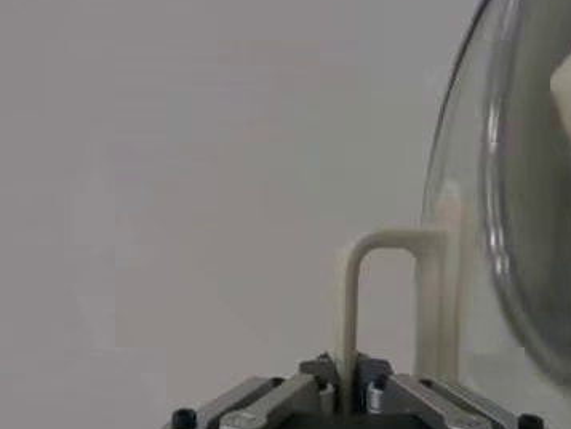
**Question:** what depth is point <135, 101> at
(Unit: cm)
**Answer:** 55.0 centimeters

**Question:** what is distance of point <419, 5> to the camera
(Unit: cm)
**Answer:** 54.1 centimeters

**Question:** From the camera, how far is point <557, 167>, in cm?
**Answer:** 31.8 centimeters

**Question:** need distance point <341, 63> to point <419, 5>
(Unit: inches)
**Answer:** 4.0 inches

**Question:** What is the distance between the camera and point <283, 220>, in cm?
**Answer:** 54.7 centimeters

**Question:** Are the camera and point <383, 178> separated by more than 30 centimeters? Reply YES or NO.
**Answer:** YES

